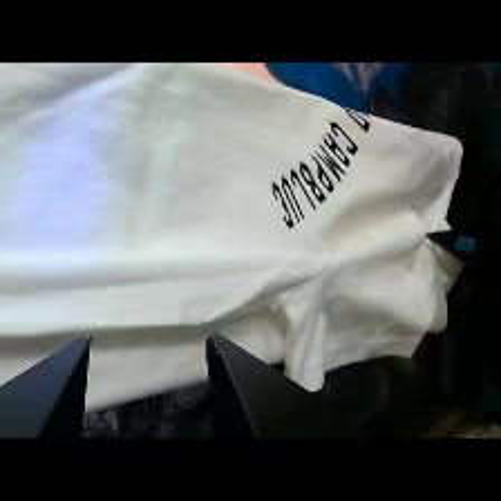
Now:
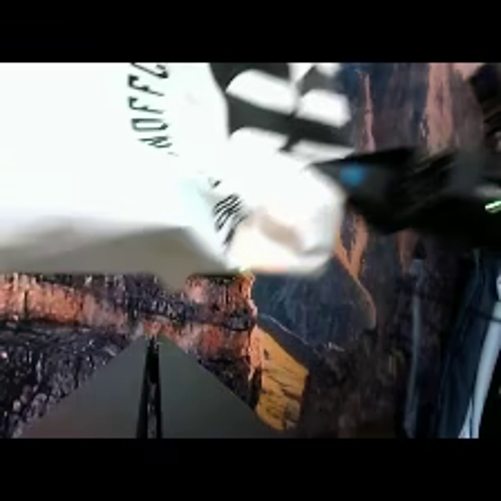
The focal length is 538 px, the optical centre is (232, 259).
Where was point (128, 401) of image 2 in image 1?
on the gripper
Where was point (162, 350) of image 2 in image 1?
on the gripper
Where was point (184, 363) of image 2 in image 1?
on the gripper
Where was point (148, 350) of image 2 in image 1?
on the gripper
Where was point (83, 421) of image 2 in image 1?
on the gripper
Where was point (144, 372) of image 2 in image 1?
on the gripper
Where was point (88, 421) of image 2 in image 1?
on the gripper
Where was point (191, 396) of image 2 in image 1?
on the gripper
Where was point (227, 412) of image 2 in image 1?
on the gripper
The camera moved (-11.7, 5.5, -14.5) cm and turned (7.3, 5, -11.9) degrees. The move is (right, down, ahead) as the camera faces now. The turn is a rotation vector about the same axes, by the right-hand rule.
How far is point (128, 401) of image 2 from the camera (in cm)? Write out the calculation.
Match in image 1: it moves with the camera, so can't triangulate
Estimated depth ≈ 11.4 cm
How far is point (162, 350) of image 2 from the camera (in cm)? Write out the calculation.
Match in image 1: it moves with the camera, so can't triangulate
Estimated depth ≈ 14.7 cm
